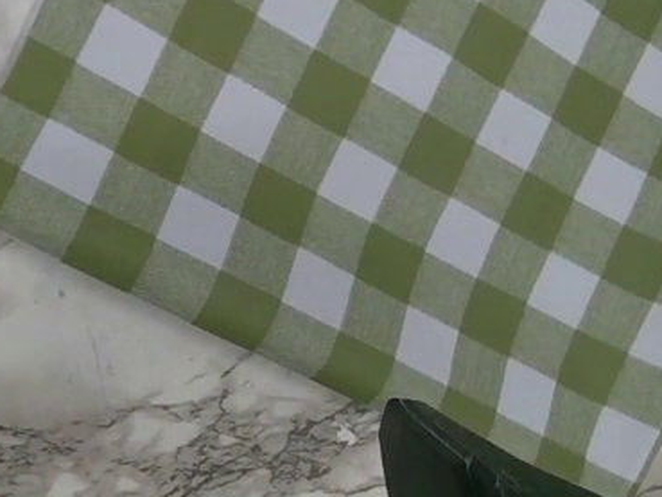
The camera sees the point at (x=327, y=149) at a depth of 30.4 centimetres.
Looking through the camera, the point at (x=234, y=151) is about 28.9 centimetres away.
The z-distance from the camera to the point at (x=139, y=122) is 27.5 centimetres.
